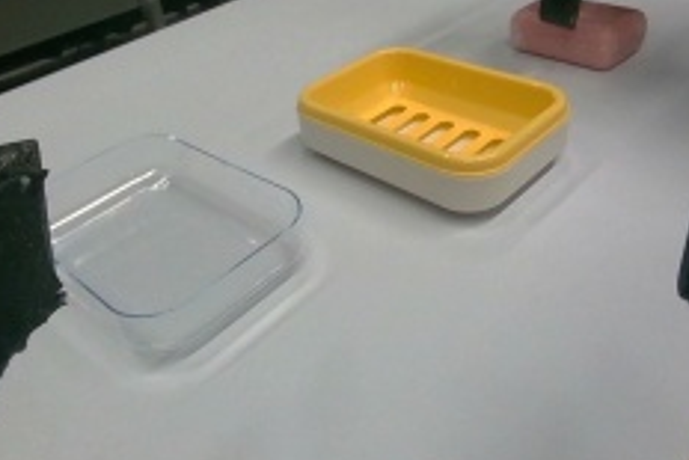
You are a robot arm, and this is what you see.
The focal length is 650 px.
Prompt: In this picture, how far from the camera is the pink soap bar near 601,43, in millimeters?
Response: roughly 415 millimeters

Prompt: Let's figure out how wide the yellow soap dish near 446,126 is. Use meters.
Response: roughly 0.137 meters

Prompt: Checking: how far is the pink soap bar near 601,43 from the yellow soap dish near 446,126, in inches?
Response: roughly 5.2 inches

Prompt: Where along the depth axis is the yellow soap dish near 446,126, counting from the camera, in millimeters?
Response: roughly 369 millimeters

